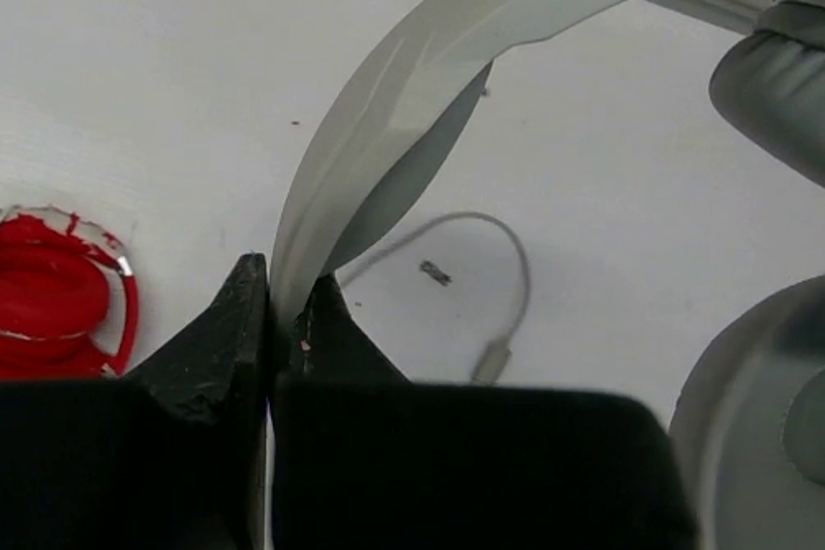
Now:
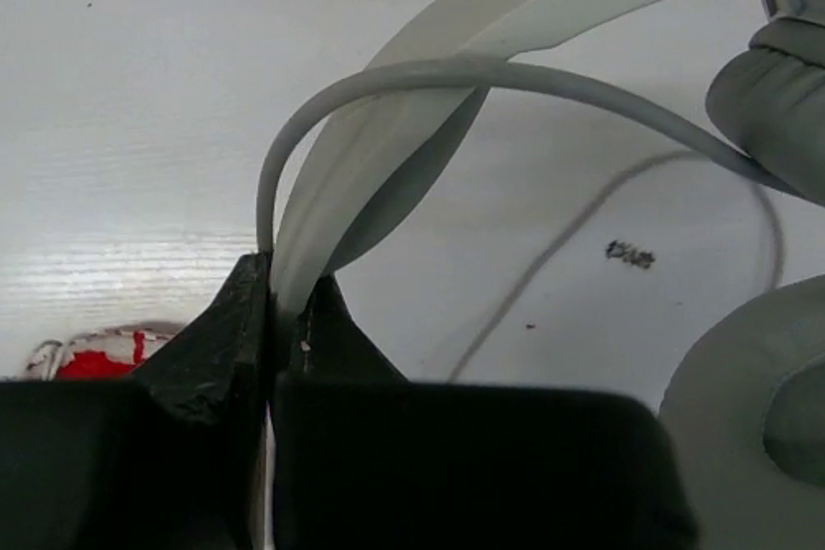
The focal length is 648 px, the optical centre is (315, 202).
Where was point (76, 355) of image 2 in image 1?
[18, 215]
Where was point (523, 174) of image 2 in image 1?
hidden
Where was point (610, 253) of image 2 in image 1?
[423, 268]
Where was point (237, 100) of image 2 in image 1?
[193, 78]
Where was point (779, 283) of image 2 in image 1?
[522, 319]
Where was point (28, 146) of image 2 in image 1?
[17, 54]
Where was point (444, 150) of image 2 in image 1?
on the gripper
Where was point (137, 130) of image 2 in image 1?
[110, 72]
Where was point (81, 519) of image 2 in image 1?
on the gripper
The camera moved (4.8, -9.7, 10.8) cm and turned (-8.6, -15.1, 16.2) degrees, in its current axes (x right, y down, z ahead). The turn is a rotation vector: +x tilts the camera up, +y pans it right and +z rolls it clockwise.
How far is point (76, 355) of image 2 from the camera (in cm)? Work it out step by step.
Same point in image 1: (18, 215)
Lens distortion: small
Without the rotation = (18, 215) rotated by (8.6, 15.1, -16.2) degrees = (205, 174)
Shift in y = 174 − 355 = -181 px
Pixels from centre = 174 − 202 = -28 px
Depth = (focal length × move down − pixels from centre × move ahead) ÷ shift = (648 × (-9.7) − (-28) × 10.8) ÷ (-181) = (-6285.6 − (-302.4)) ÷ (-181) = -5983.2 ÷ (-181) = 33.1 cm
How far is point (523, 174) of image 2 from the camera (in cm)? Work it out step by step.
Same point in image 1: hidden, so can't triangulate
Depth by eye ≈ 37.5 cm
